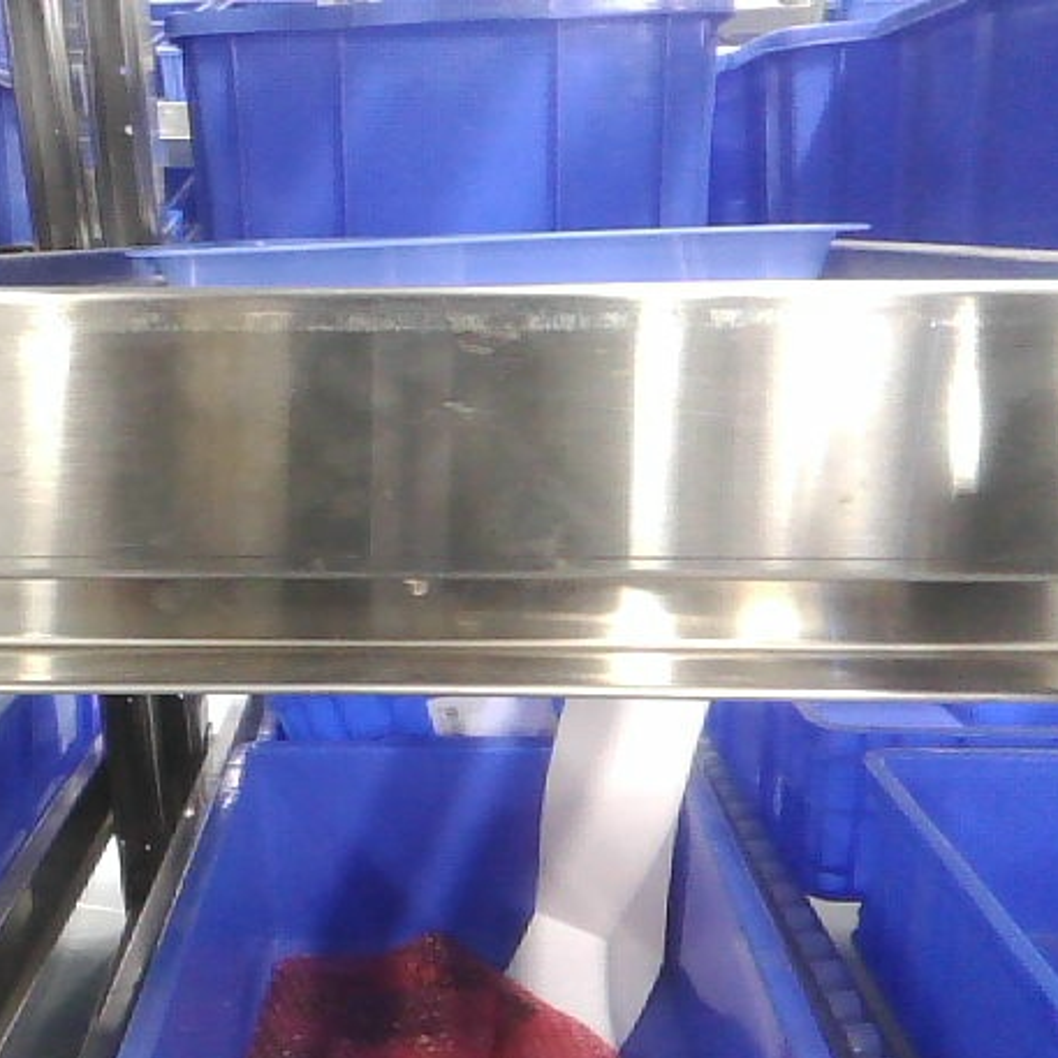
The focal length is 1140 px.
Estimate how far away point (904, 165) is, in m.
0.77
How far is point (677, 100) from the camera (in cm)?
72.1
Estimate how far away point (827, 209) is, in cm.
85.2
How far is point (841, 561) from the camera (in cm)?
27.0
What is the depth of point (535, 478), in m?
0.27
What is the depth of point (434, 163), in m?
0.74
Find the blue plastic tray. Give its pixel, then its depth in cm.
(765, 251), 49.4 cm
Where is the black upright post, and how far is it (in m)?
(82, 68), 0.981 m
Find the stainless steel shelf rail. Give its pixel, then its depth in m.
(774, 489), 0.265 m
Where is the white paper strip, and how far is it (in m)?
(621, 769), 0.842 m
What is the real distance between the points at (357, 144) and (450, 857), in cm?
53.6
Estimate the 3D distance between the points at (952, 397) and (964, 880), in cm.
58.6
